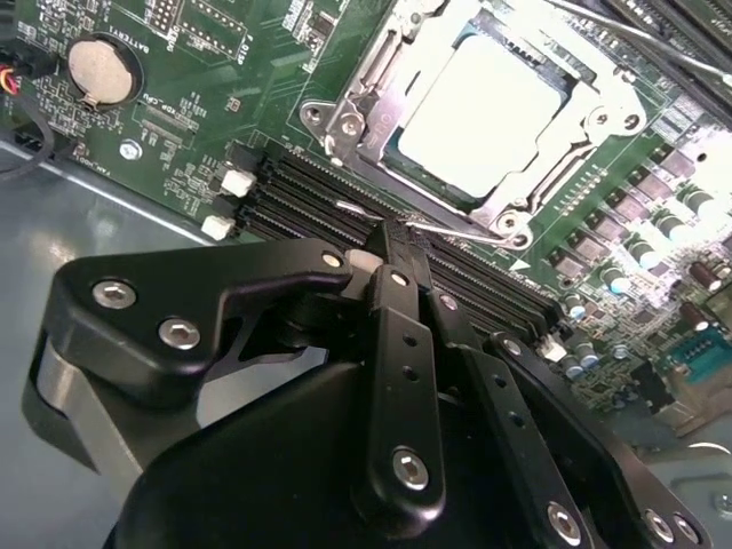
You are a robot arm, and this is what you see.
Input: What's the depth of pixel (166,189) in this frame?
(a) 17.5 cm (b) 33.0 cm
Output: a
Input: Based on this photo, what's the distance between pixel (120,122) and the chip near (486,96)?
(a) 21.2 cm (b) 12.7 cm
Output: b
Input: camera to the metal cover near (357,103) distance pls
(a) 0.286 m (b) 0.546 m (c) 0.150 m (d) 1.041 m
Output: c
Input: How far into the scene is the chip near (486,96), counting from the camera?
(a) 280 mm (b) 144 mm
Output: b
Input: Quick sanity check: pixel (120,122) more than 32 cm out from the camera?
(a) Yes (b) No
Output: b
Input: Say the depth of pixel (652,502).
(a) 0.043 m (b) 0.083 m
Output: b
